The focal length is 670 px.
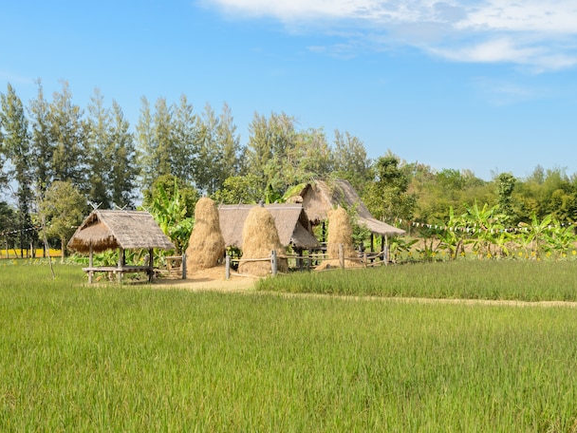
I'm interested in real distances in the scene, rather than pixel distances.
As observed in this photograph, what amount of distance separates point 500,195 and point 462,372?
31.2 metres

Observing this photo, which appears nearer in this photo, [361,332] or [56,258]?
[361,332]

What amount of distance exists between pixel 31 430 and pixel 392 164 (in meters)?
27.5

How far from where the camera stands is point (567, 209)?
38.9 meters

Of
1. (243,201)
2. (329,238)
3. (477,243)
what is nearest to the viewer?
(329,238)

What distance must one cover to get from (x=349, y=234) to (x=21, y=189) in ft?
69.3

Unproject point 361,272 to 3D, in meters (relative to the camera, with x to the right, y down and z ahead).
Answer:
(1.67, 1.27, 15.29)

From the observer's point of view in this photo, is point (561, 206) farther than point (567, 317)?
Yes

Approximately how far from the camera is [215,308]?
9397mm

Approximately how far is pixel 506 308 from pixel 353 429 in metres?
6.46

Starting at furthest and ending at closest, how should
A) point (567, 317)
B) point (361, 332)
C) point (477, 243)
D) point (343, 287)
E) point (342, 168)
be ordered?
point (342, 168) → point (477, 243) → point (343, 287) → point (567, 317) → point (361, 332)

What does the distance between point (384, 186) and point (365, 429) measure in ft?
87.4

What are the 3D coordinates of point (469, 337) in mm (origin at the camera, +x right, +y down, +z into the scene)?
(1849, 1238, 6815)

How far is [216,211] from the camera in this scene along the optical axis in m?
18.3

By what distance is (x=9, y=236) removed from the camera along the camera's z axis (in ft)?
123

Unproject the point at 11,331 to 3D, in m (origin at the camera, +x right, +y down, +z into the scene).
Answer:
(-3.11, 1.30, 7.48)

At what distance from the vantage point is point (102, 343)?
6494 millimetres

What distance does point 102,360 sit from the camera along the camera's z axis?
5791 mm

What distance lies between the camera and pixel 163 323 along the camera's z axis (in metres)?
7.99

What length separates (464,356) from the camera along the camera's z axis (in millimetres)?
5811

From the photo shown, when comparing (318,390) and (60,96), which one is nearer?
(318,390)

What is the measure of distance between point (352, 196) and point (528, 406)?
2205cm

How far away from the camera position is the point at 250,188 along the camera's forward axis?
2906cm
